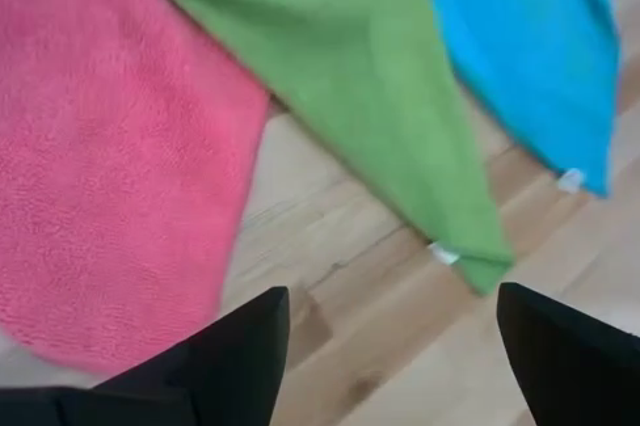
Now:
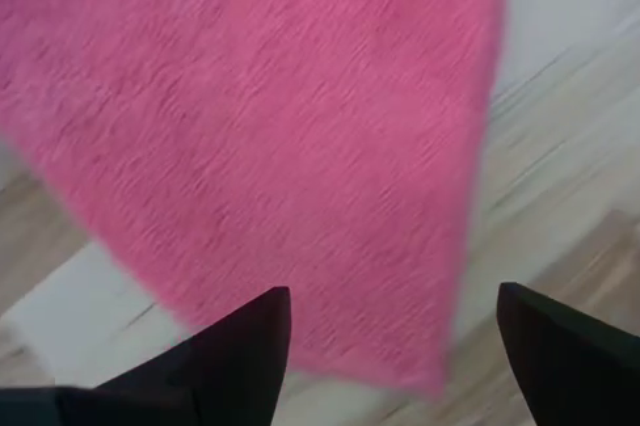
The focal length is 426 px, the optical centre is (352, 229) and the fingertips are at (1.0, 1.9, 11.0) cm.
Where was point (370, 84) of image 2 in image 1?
[177, 200]
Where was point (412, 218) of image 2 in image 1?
[192, 277]
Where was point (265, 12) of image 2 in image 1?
[117, 151]
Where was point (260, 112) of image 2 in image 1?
[102, 205]
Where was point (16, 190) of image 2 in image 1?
out of view
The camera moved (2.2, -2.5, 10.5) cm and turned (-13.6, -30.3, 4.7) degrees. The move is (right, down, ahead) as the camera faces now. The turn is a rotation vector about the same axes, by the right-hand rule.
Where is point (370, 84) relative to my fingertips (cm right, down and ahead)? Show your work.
Same point in image 1: (177, 200)
Lens distortion: small
Corrected for the turn = (177, 200) rotated by (13.6, 30.3, -4.7) degrees = (404, 103)
Shift in x = 404 - 370 = 34 px
Pixels from centre = 404 - 352 = 52 px
Depth = (focal length × move right - pixels from centre × move ahead) / shift = (426 × 2.2 - 52 × 10.5) / 34 = (937.2 - 546) / 34 = 391.2 / 34 = 11.5 cm
Right of the camera = (x - centre x) × depth / focal length = (370 - 352) × 11.5 / 426 = 0.5 cm
Down from the camera = (y - centre y) × depth / focal length = (84 - 229) × 11.5 / 426 = -3.9 cm
From the fingertips = (right, down, depth) - fingertips = (0.5, -3.9, 11.5) - (1.0, 1.9, 11.0) = (-0.5, -5.8, 0.5) cm
If I closed now, would that point be between the fingertips? no
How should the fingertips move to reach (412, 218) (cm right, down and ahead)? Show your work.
Same point in image 1: (192, 277)
Lens distortion: small
Corrected for the turn = (192, 277) rotated by (13.6, 30.3, -4.7) degrees = (426, 176)
Shift in y = 176 - 218 = -42 px
Pixels from centre = 176 - 229 = -53 px
Depth = (focal length × move down - pixels from centre × move ahead) / shift = (426 × (-2.5) - (-53) × 10.5) / (-42) = (-1065 - (-556.5)) / (-42) = -508.5 / (-42) = 12.1 cm
Right of the camera = (x - centre x) × depth / focal length = (412 - 352) × 12.1 / 426 = 1.7 cm
Down from the camera = (y - centre y) × depth / focal length = (218 - 229) × 12.1 / 426 = -0.3 cm
From the fingertips = (right, down, depth) - fingertips = (1.7, -0.3, 12.1) - (1.0, 1.9, 11.0) = (0.7, -2.2, 1.1) cm
If I closed now, would that point be between the fingertips? no
